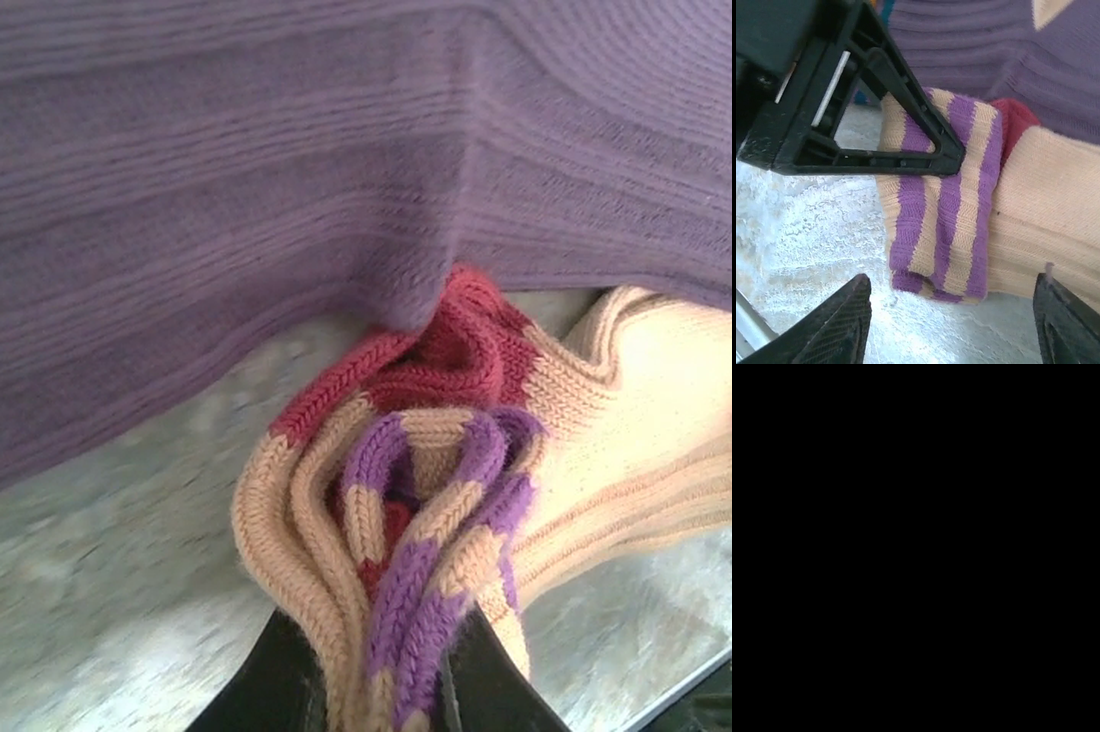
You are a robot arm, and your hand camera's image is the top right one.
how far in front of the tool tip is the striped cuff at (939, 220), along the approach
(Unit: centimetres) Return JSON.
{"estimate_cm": 4.0}
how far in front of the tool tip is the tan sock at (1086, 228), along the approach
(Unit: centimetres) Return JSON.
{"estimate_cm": 3.9}
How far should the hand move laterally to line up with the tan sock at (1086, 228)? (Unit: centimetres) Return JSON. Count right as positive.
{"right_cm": 6.0}
